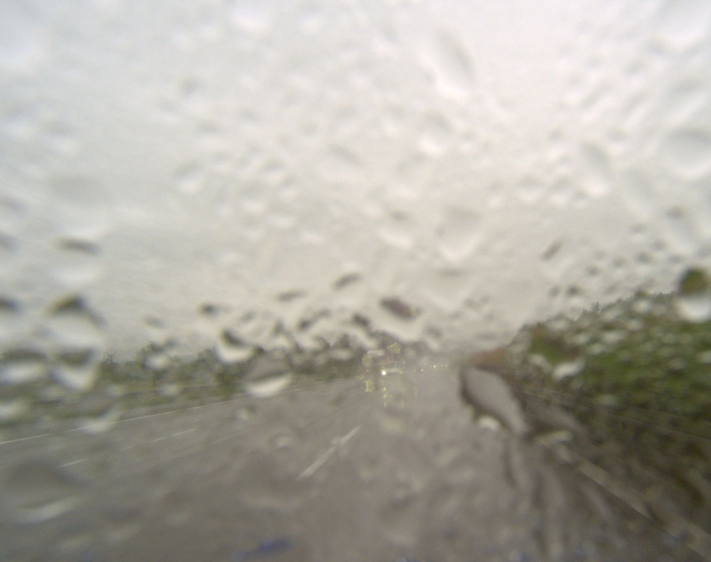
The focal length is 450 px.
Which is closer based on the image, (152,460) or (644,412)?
(644,412)

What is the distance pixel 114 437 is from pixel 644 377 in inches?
496

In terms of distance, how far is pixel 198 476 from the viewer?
713 cm

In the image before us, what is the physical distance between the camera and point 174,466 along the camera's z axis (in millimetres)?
7947

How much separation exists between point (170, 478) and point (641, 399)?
23.4ft

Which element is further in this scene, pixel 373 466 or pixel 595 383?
pixel 595 383

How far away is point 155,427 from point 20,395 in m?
63.0

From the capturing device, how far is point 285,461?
7.90 m

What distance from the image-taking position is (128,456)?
30.6 ft

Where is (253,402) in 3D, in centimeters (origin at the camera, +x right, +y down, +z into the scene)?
(-498, 615, 2286)

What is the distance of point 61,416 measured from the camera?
1877cm

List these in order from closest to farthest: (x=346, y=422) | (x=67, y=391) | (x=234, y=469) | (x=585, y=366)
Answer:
(x=234, y=469) < (x=585, y=366) < (x=346, y=422) < (x=67, y=391)

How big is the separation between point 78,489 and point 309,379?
148 ft

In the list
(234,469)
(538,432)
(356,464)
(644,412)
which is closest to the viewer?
(644,412)

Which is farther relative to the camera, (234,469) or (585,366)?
(585,366)

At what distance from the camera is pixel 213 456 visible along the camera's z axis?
8792mm

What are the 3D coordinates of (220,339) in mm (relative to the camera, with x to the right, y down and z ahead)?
(-20330, 9556, 73463)

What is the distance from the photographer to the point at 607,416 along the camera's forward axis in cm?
699

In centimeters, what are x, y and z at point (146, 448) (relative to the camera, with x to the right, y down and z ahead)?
(-451, 371, 1017)

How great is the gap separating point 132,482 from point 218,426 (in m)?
6.37

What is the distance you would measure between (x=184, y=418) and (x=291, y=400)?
6.69 m

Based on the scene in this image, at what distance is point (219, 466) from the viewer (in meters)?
7.83

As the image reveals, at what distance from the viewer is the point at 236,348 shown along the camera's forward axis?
74.7 m
